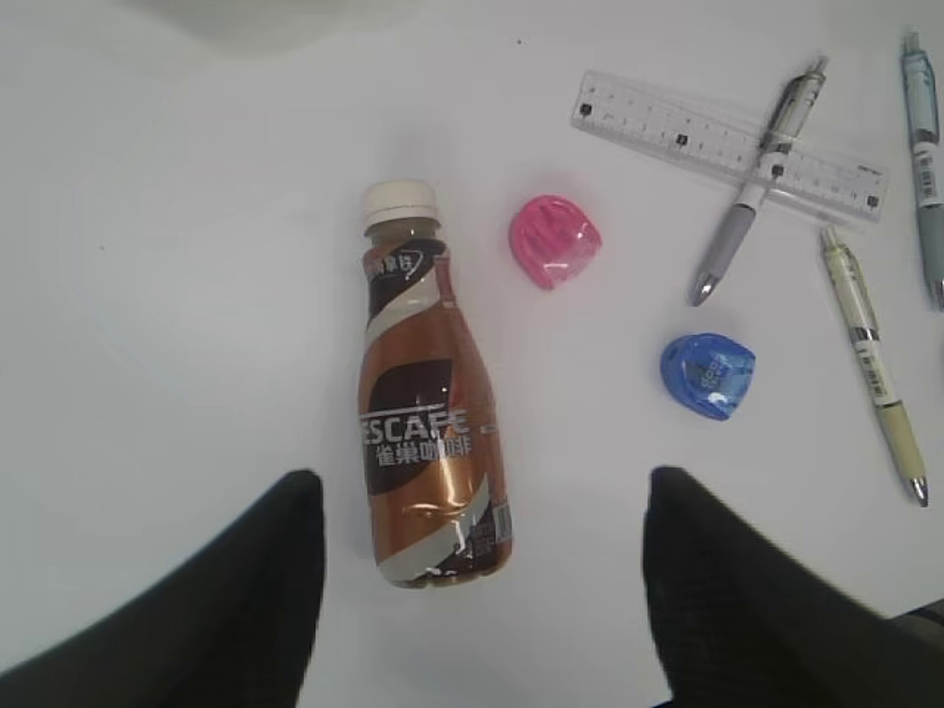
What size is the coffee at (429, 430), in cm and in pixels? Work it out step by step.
Actual size ≈ 16.4 cm
Edge pixels: (399, 180), (448, 584)
Apparent size = sqrt((448 - 399)^2 + (584 - 180)^2) = 407 px
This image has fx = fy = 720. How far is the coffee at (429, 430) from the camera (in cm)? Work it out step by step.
Distance = focal length * actual size / apparent size = 720 * 16.4 / 407 = 29.0 cm
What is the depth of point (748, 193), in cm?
36.3
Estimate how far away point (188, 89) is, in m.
0.33
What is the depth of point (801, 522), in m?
0.36
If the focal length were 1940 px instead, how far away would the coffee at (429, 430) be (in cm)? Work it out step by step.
Distance = focal length * actual size / apparent size = 1940 * 16.4 / 407 = 78.2 cm
